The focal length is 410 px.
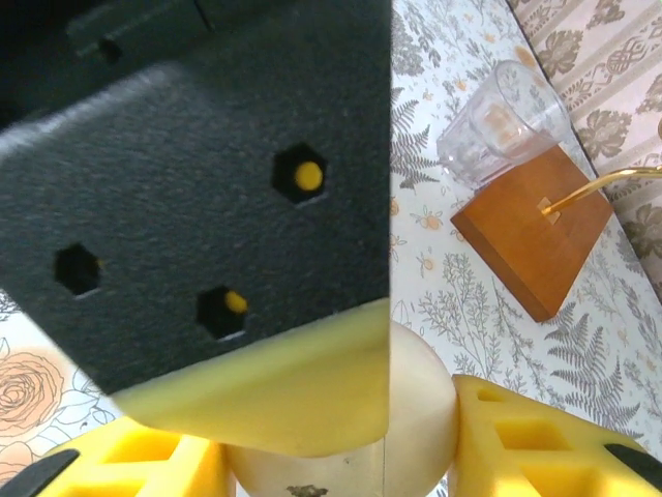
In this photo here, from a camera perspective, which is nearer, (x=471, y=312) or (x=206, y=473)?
(x=206, y=473)

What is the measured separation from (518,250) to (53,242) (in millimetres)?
373

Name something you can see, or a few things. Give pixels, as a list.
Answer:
- drinking glass (502,120)

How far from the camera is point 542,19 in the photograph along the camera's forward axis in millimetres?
595

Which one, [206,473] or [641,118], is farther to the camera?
[641,118]

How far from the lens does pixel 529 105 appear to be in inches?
14.52

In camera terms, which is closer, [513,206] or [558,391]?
[558,391]

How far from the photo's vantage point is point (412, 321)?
0.982ft

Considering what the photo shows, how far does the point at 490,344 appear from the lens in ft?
1.059

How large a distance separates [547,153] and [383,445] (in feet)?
1.515

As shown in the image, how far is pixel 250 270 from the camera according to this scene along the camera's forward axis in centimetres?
4.2

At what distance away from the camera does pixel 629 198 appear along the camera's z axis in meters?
0.498

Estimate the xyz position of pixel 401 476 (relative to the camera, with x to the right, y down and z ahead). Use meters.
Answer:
(0.013, 0.043, 0.075)

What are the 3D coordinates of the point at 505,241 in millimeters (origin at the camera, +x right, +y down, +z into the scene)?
(151, -6, 356)

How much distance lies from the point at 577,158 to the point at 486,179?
219 mm

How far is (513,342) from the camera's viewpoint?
33.4 cm

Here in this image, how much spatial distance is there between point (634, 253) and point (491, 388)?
1.687 ft

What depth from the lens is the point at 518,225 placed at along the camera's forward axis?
14.71 inches
